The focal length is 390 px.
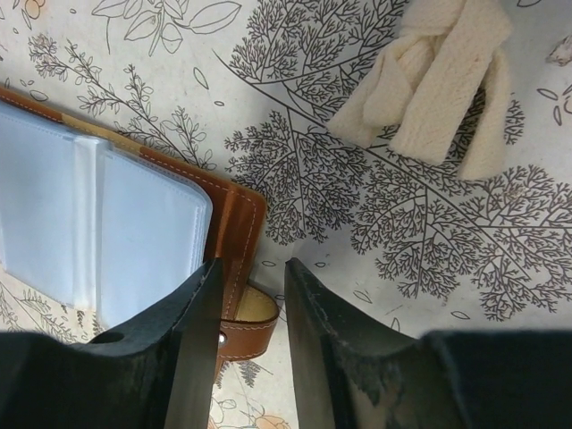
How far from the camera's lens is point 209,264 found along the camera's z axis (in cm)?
13.0

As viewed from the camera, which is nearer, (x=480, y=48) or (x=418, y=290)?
(x=480, y=48)

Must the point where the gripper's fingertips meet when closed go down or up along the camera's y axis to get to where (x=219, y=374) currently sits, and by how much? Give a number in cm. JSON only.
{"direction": "down", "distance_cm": 6.0}

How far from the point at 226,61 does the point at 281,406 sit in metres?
0.153

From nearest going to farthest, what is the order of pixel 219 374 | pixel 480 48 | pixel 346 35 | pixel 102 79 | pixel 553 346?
pixel 553 346, pixel 480 48, pixel 346 35, pixel 102 79, pixel 219 374

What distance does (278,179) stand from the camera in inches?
5.59

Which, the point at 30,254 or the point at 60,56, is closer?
the point at 60,56

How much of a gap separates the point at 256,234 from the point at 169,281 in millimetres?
42

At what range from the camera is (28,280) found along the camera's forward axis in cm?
19.9

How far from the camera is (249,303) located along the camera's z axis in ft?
0.524

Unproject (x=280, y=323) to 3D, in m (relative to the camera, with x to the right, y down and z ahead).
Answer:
(-0.003, 0.046, 0.164)

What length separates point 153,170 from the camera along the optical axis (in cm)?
15.0

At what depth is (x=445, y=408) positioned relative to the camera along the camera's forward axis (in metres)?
0.031

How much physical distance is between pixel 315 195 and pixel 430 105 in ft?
0.164

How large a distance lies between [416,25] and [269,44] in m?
0.047

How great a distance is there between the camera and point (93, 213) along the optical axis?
6.54 inches

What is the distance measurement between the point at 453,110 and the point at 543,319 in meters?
0.076

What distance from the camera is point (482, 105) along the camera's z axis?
11.2 centimetres

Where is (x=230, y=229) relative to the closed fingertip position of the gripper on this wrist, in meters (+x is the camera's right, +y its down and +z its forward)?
(-0.009, -0.014, 0.000)

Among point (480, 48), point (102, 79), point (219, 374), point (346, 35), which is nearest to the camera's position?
point (480, 48)

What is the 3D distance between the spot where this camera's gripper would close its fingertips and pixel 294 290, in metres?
0.040

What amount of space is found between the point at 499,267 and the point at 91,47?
17.0cm

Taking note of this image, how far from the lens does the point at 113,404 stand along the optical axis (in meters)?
0.045

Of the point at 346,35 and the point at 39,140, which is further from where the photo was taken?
the point at 39,140

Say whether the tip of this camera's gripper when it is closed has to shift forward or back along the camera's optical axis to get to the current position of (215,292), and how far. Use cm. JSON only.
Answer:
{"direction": "back", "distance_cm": 3.0}

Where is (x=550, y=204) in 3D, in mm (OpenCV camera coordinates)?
(75, -3, 116)

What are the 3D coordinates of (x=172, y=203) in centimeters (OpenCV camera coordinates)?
(-4.4, -0.4, 14.5)
